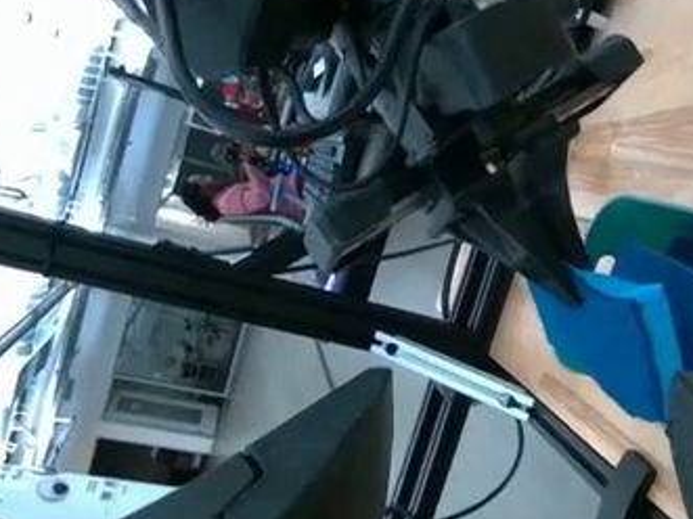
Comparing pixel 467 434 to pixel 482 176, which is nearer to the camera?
pixel 482 176

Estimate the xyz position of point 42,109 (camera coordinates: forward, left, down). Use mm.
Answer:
(4240, 1686, -843)

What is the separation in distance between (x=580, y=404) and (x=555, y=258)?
19.0 centimetres

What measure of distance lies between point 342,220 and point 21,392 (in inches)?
183.38

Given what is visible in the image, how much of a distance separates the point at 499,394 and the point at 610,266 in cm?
18.5

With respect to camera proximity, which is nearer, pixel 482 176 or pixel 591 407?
pixel 482 176

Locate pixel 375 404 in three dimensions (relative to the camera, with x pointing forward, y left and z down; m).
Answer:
(0.091, -0.004, 0.019)

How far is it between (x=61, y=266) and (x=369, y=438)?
51.4 centimetres

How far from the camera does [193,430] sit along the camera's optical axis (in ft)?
15.689

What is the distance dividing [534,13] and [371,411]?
20.8 cm

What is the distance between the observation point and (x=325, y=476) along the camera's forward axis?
73 millimetres

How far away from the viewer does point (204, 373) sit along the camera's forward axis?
190.15 inches

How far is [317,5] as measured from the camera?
0.927 ft

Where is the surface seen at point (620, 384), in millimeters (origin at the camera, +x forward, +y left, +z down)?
(306, -130, 60)

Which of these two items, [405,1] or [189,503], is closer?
[189,503]

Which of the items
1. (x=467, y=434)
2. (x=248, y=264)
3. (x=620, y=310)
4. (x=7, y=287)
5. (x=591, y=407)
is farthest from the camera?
(x=7, y=287)

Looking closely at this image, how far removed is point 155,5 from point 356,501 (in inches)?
9.78

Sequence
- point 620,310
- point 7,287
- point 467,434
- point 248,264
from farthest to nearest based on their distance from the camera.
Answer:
point 7,287, point 467,434, point 248,264, point 620,310

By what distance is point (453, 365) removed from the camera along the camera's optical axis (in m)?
0.560

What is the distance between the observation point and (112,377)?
469.1 cm

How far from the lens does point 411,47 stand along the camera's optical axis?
0.910ft

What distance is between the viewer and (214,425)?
4.818m

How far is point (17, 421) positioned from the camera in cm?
444.0
